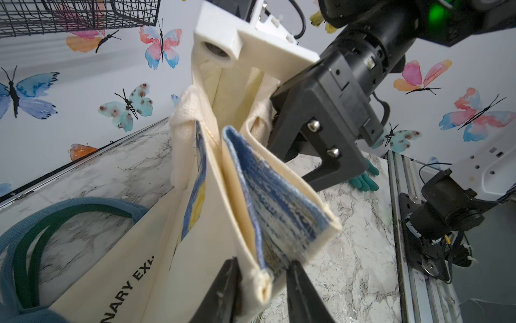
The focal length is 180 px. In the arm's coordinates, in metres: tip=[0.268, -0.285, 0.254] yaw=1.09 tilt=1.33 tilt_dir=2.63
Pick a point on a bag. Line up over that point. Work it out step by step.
Bag: pixel (251, 195)
Spot straight below the gripper: below the image
Gap right in the image ≈ -0.008 m
Gap up in the image ≈ 0.020 m
Image right, in the arm's axes = (cos(yaw), sin(yaw)) = (cos(1.09), sin(1.09)) = (0.462, 0.887)
Image up, in the arm's axes = (-sin(yaw), cos(yaw)) = (-0.887, 0.462)
Move = gap right * image right + gap up * image up = -0.008 * (0.462, 0.887) + 0.020 * (-0.887, 0.462) = (-0.021, 0.002) m
New position = tip + move = (0.268, -0.285) + (-0.021, 0.002) = (0.247, -0.283) m
Distance to move = sqrt((-0.021)^2 + 0.002^2) = 0.021 m
Lined up before moving (within 0.02 m)? 0.021 >= 0.02, so no
